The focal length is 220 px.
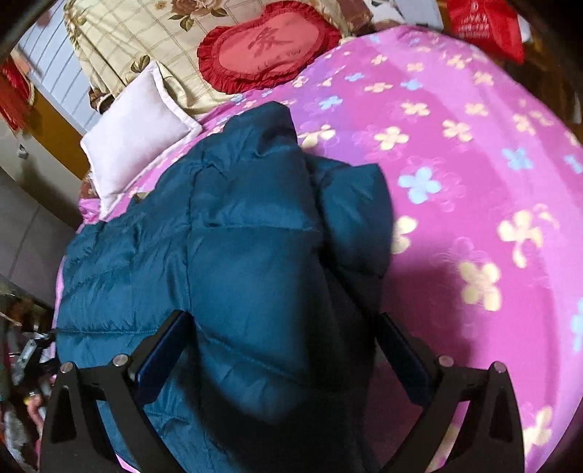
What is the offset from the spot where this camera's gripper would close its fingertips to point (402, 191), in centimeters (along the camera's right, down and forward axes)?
(9.6, -8.2, 2.7)

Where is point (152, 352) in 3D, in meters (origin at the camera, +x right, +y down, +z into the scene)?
(-0.050, 0.040, 0.069)

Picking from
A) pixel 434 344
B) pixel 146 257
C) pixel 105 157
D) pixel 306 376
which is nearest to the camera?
pixel 306 376

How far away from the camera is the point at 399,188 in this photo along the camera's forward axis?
16.0 cm

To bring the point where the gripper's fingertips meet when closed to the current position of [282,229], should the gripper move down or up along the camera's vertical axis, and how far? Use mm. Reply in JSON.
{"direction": "up", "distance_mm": 44}

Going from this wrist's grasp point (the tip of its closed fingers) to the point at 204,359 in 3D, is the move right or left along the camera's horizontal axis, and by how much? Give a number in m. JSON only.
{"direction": "left", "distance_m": 0.035}

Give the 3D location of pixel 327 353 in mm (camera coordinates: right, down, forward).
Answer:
(17, 39, 75)

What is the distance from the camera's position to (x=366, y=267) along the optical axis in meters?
0.122

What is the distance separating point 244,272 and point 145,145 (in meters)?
0.616

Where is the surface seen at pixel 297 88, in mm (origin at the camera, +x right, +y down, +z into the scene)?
(32, -335, 378)

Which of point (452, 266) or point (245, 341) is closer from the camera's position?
point (245, 341)

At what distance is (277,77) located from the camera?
49.6cm

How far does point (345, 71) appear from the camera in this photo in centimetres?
31.9

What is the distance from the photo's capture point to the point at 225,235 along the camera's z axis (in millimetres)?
101

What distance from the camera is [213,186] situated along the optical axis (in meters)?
0.123

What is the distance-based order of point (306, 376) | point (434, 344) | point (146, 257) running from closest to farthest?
point (306, 376) → point (434, 344) → point (146, 257)

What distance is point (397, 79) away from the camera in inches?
9.46

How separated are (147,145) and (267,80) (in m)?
0.387

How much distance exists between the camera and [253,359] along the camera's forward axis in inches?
2.96

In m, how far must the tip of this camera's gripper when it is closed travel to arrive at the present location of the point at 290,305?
0.055

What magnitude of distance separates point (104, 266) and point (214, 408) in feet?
0.525

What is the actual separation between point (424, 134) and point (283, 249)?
20.7 centimetres

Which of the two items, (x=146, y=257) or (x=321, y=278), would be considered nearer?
(x=321, y=278)

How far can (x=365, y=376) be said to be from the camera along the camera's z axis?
0.103 meters

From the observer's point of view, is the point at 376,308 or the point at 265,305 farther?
the point at 376,308

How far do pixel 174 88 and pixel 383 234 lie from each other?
0.753 metres

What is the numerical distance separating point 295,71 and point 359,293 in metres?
0.626
